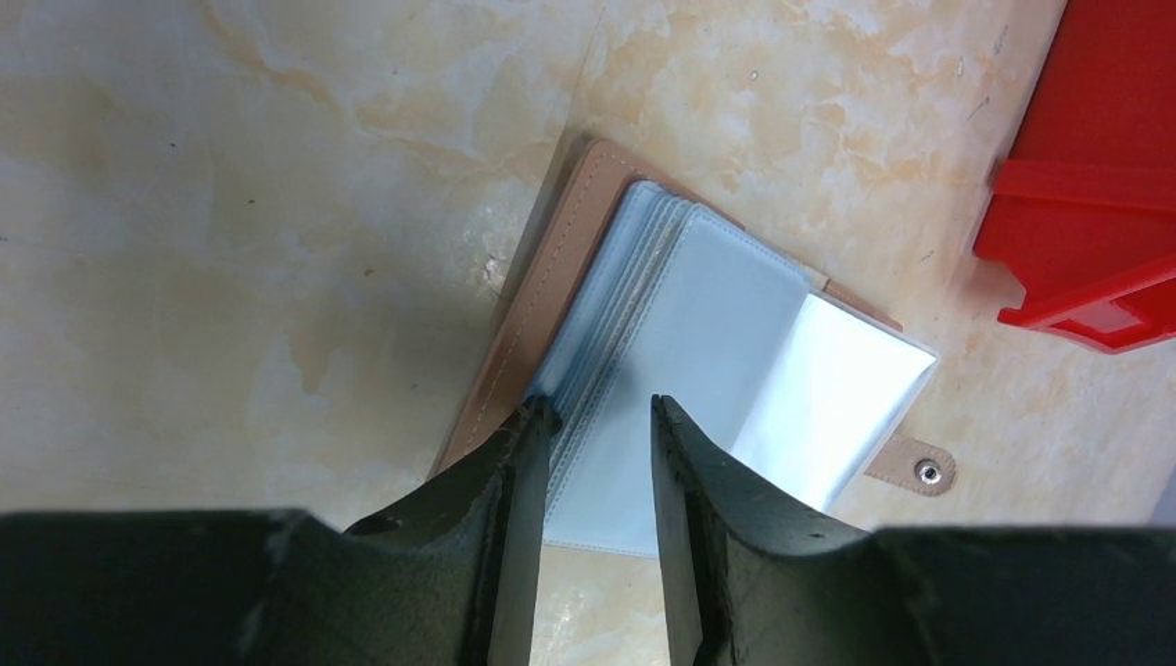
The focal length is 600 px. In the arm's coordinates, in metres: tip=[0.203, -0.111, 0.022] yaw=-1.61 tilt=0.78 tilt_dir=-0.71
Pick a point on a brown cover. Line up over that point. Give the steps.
Brown cover: pixel (610, 167)
Where the gripper would land: (594, 408)
Gap right in the image ≈ 0.008 m
Gap up in the image ≈ 0.058 m
Image right, in the arm's axes = (cos(yaw), sin(yaw)) = (cos(-1.61), sin(-1.61)) = (-0.039, -0.999)
Image up, in the arm's axes = (-sin(yaw), cos(yaw)) = (0.999, -0.039)
Move = gap right × image right + gap up × image up = 0.008 × (-0.039, -0.999) + 0.058 × (0.999, -0.039) = (0.058, -0.010) m
New position = tip + move = (0.203, -0.111) + (0.058, -0.010) = (0.261, -0.121) m
Length of the move = √(0.058² + (-0.010)²) = 0.059 m
Lined up to begin with (within 0.02 m)? 0.059 ≥ 0.02, so no
